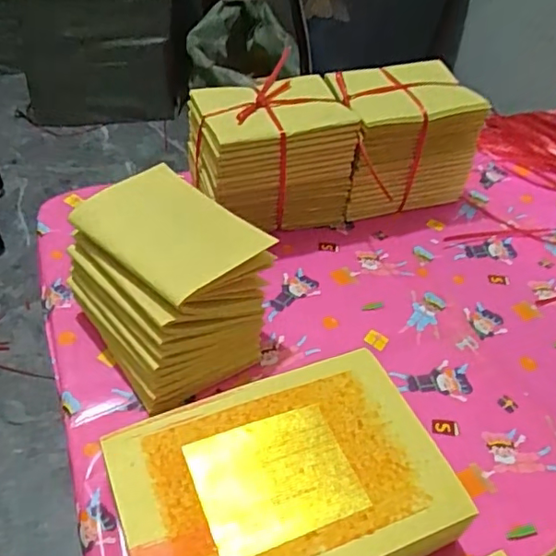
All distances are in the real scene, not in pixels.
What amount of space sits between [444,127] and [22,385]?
45.71 inches

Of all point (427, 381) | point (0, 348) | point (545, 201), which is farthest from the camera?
point (0, 348)

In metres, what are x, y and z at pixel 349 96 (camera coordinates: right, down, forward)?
(0.080, -0.203, 0.648)

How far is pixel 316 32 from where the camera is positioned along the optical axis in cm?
121.9

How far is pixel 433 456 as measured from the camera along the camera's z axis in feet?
1.35

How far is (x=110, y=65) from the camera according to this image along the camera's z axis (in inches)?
80.26

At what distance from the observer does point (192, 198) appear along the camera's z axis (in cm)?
52.5

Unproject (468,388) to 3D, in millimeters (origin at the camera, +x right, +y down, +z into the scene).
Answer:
(179, 104, 534)

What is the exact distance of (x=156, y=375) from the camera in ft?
1.51

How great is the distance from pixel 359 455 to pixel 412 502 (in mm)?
48

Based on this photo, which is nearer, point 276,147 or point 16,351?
point 276,147

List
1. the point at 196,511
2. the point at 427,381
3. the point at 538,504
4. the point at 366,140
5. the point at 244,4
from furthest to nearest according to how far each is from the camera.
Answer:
1. the point at 244,4
2. the point at 366,140
3. the point at 427,381
4. the point at 538,504
5. the point at 196,511

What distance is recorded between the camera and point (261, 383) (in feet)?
1.48

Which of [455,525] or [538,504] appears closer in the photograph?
[455,525]

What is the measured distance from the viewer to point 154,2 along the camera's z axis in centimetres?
186.2

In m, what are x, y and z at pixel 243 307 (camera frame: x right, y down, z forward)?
(-0.030, 0.026, 0.494)

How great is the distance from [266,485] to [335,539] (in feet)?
0.19

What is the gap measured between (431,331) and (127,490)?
0.34 meters

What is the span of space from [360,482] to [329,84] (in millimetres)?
444

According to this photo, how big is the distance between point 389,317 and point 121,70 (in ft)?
6.00

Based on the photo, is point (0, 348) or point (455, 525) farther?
point (0, 348)

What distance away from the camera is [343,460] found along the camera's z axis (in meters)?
0.41

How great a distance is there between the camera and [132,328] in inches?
18.36
